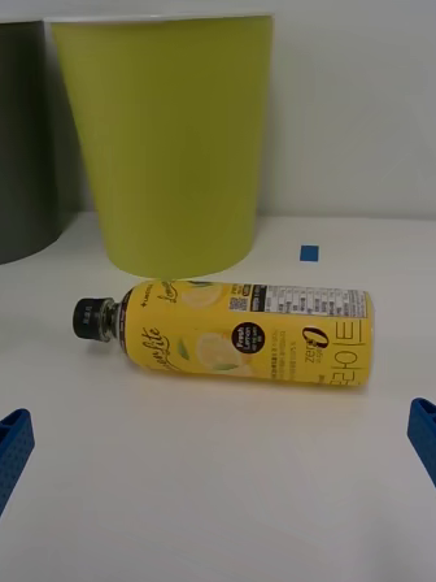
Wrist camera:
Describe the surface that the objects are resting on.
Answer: They are resting on a plain, smooth white surface.
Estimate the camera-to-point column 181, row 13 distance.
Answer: 533 mm
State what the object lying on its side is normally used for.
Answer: It is normally used for holding a drink.
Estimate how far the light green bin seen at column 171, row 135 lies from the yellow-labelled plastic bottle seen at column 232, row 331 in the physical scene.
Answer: 181 mm
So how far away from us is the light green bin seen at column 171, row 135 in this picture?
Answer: 411 mm
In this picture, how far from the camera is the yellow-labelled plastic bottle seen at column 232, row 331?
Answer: 326 mm
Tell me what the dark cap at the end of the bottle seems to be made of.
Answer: Plastic
